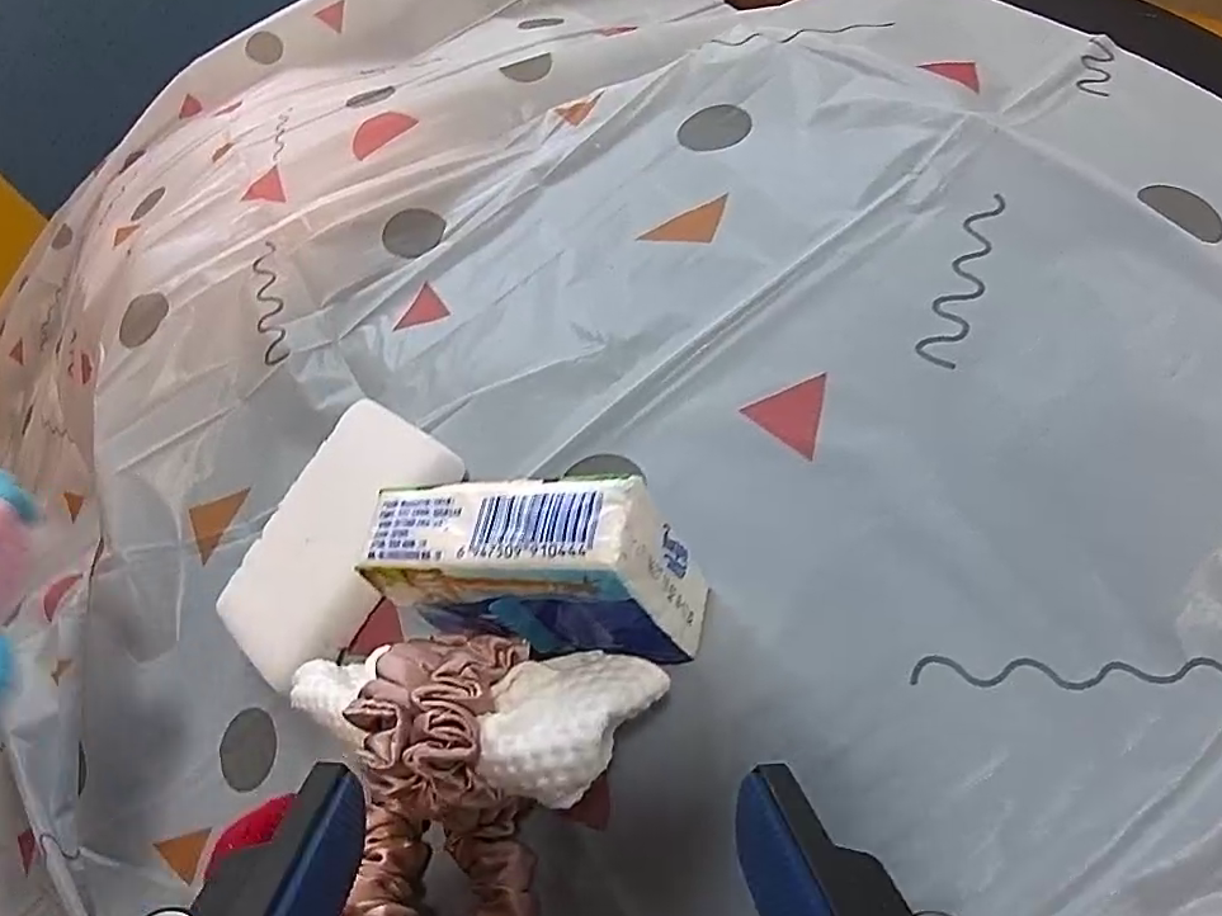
The tissue pack at (569, 566) — real length? Give it in inches.
3.3
hey which is further back, the white sponge at (295, 600) or the bumpy white cloth at (548, 737)
white sponge
